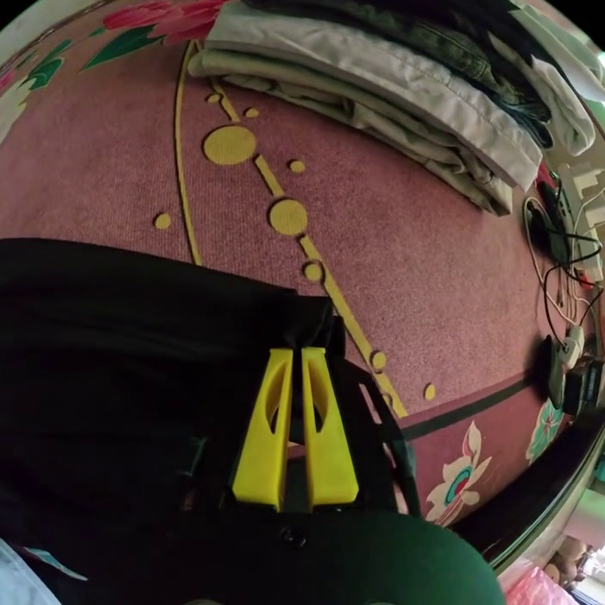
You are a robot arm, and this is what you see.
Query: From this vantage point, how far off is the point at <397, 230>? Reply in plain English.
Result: About 28.5cm.
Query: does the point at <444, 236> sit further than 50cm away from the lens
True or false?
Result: false
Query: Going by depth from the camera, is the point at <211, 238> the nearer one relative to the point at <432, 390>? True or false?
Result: true
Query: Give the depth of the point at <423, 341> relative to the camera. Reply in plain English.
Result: 27.8cm or so.
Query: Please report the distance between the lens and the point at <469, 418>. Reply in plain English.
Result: I'd say 29.1cm.
